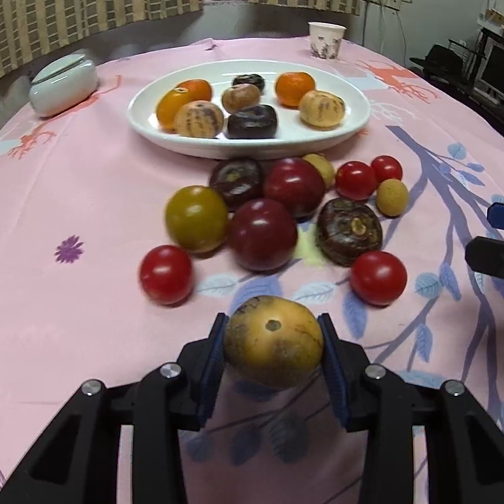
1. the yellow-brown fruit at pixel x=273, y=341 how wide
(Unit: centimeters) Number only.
4
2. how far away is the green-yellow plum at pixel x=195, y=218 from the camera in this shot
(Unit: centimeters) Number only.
14
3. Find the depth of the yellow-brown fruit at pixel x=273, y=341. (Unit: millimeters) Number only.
93
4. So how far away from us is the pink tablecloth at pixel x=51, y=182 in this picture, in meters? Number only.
0.20
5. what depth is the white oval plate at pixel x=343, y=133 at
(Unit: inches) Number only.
8
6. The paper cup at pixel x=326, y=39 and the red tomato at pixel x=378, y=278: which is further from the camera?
paper cup
